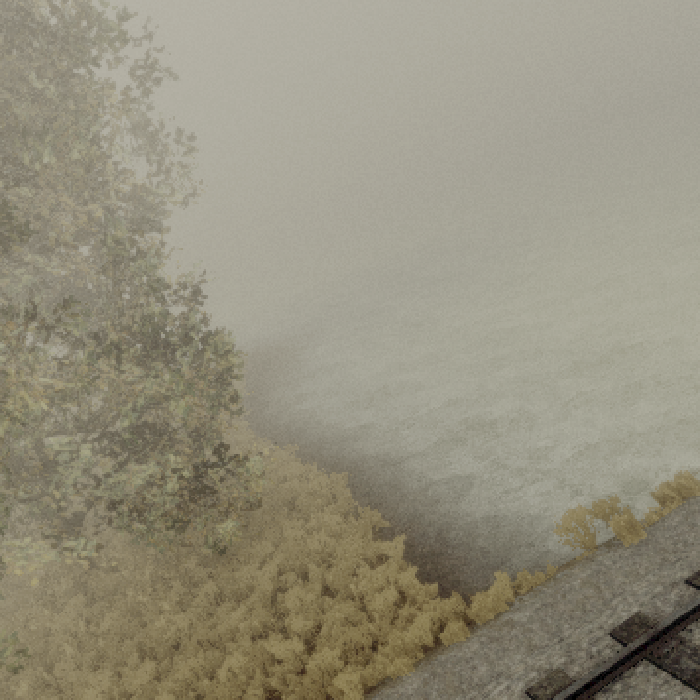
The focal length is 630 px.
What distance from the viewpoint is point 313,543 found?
1266cm

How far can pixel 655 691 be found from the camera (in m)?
7.28

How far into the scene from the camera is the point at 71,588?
45.7 feet

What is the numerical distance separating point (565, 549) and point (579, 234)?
25816 mm

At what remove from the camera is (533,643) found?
8.59 m

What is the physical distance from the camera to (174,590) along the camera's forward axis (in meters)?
12.6

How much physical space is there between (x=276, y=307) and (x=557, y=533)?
31.9 metres

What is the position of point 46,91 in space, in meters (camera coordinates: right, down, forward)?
(-4.92, -4.11, 10.18)

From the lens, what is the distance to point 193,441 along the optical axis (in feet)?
45.4

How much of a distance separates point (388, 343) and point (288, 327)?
9.67 meters

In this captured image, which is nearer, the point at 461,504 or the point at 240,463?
the point at 240,463

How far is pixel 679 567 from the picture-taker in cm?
908

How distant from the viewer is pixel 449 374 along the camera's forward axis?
69.4ft

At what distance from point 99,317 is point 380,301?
21880 millimetres

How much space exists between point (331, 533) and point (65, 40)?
10.4 metres

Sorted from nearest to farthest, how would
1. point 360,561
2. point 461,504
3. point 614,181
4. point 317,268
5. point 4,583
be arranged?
point 360,561 < point 461,504 < point 4,583 < point 614,181 < point 317,268

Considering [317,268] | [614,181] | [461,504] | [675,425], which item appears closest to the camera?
[461,504]

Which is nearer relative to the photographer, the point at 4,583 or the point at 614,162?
the point at 4,583

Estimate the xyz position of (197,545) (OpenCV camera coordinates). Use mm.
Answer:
(-3619, 4635, 14189)

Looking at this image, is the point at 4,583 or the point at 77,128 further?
the point at 4,583
